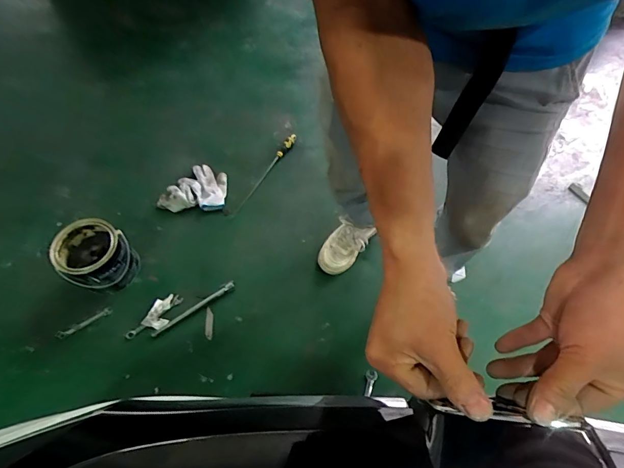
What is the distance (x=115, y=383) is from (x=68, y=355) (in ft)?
0.524

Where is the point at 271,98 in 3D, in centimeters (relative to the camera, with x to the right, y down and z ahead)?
(-15.5, -53.3, 159.2)

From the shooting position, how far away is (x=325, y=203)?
53.53 inches

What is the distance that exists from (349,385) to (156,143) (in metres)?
0.992

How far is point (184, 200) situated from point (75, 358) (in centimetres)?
52.6

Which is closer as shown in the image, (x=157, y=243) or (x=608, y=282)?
(x=608, y=282)

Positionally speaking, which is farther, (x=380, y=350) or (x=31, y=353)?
(x=31, y=353)

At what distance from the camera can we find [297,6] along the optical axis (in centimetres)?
188.3

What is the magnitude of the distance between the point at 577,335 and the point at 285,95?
1498mm

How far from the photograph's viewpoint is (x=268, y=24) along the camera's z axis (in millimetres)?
1780

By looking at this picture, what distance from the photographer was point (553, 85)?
0.504 metres

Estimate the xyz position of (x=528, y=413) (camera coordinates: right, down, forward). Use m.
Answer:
(0.158, 0.131, 0.279)

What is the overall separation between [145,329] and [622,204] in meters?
1.118

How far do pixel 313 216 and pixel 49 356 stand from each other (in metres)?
0.793

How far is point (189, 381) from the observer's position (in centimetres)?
105.6

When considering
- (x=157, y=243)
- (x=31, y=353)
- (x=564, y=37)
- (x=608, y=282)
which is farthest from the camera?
(x=157, y=243)

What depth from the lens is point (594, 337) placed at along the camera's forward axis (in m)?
0.258

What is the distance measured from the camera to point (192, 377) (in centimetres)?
106.6

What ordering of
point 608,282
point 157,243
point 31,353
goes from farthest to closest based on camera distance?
point 157,243, point 31,353, point 608,282

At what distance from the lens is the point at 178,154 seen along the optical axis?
143.6cm

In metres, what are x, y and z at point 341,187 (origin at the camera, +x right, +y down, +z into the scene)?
(0.063, -0.098, 0.848)

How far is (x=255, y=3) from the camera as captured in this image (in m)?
1.806
